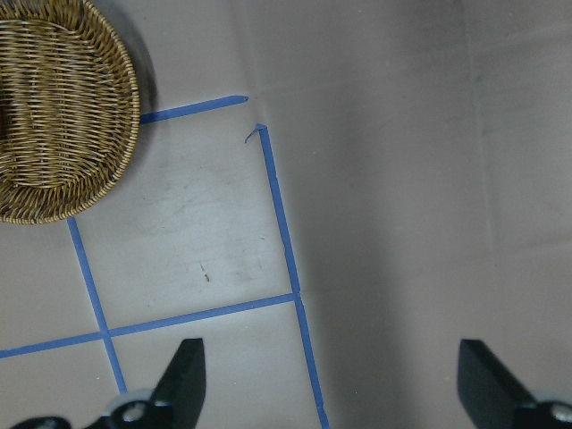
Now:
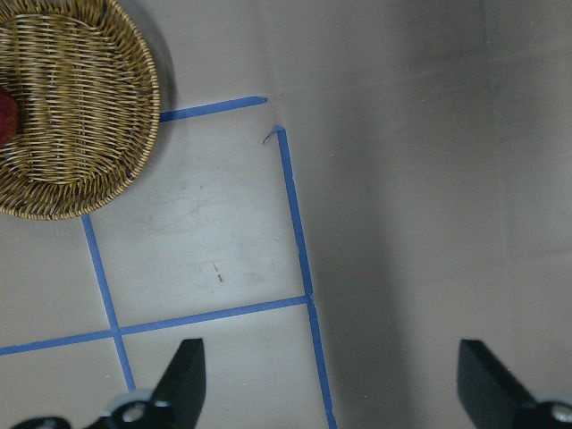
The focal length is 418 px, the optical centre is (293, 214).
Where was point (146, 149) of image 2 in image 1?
[127, 151]
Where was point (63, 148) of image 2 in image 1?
[47, 153]
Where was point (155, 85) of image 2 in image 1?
[134, 87]
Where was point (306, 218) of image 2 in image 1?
[290, 216]
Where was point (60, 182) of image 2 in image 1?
[44, 186]
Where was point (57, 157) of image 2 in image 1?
[41, 162]
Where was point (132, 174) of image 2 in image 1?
[114, 176]
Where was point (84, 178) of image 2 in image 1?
[68, 181]
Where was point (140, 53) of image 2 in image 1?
[119, 55]
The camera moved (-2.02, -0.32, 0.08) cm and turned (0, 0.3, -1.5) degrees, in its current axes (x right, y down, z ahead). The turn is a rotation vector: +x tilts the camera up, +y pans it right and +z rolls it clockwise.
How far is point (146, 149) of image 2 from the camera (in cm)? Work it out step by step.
In image 1: (127, 151)
Lens distortion: small
Without the rotation = (127, 151) rotated by (0, -0.3, 1.5) degrees = (126, 147)
Disparity in x = 126 - 146 = -20 px
Pixels from centre = 126 - 293 = -167 px
Depth = (focal length * move right - pixels from centre * move ahead) / disparity = (418 * (-2.02) - (-167) * 0.08) / (-20) = (-844.36 - (-13.36)) / (-20) = -831 / (-20) = 41.5 cm
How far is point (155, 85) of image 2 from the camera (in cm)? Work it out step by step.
In image 1: (134, 87)
Lens distortion: small
Without the rotation = (134, 87) rotated by (0, -0.3, 1.5) degrees = (135, 83)
Disparity in x = 135 - 155 = -20 px
Pixels from centre = 135 - 293 = -158 px
Depth = (focal length * move right - pixels from centre * move ahead) / disparity = (418 * (-2.02) - (-158) * 0.08) / (-20) = (-844.36 - (-12.64)) / (-20) = -831.72 / (-20) = 41.6 cm
